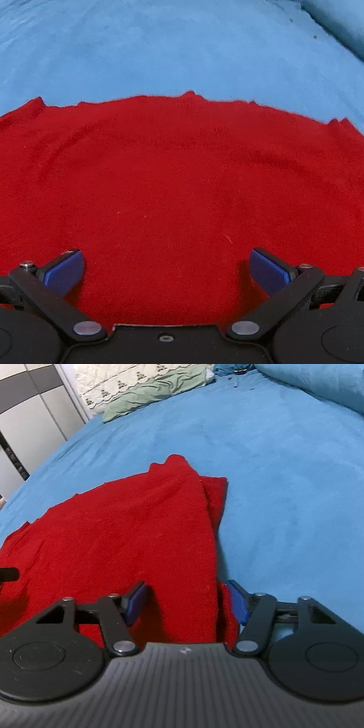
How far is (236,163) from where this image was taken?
217 millimetres

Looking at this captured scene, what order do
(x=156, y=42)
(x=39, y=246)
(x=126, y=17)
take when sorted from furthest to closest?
(x=126, y=17), (x=156, y=42), (x=39, y=246)

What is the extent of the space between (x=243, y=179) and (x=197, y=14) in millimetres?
489

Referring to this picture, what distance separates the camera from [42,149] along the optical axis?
19.7cm

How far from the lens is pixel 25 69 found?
28.9cm

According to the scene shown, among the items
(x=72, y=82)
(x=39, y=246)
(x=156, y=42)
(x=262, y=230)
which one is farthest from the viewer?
(x=156, y=42)

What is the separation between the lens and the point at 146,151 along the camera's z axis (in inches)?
8.44

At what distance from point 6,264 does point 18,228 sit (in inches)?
1.04

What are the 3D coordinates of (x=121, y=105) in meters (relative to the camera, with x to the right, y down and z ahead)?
(-0.058, -0.074, 0.249)

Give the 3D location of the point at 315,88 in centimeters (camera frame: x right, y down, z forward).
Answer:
(21.2, -14.8, 36.9)

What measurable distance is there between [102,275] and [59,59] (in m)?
0.301

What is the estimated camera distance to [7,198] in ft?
0.542

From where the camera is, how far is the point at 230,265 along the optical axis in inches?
6.32

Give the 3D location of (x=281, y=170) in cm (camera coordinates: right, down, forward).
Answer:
(8.3, -1.0, 21.5)

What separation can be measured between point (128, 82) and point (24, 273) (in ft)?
0.831

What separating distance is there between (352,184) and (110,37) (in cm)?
38.7

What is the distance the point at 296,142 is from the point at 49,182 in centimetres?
22.2

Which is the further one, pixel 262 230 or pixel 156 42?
pixel 156 42

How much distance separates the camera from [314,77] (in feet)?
1.307

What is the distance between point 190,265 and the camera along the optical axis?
0.157 meters

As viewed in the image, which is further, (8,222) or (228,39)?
(228,39)

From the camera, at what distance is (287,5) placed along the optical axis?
2.937 ft
